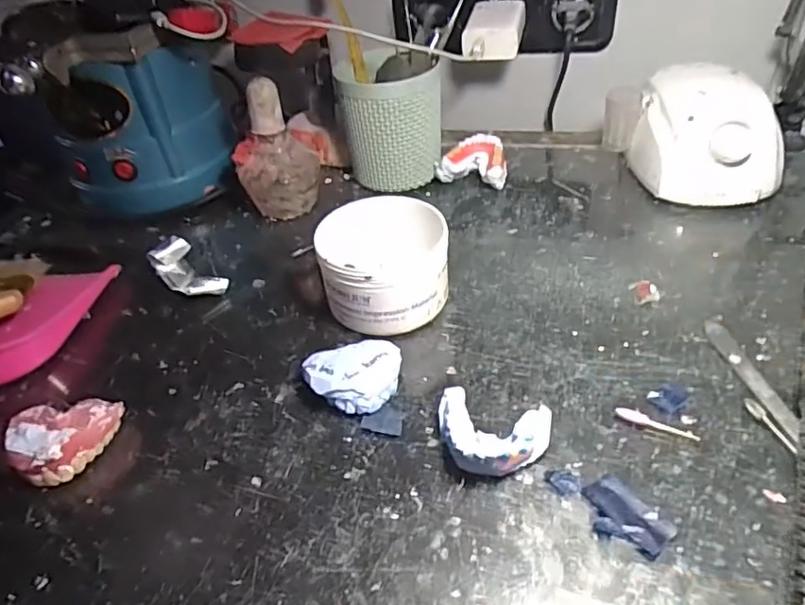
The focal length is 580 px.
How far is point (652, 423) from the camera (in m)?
0.34
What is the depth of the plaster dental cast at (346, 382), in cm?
36.6
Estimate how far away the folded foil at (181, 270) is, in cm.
47.2
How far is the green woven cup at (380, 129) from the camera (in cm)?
55.5
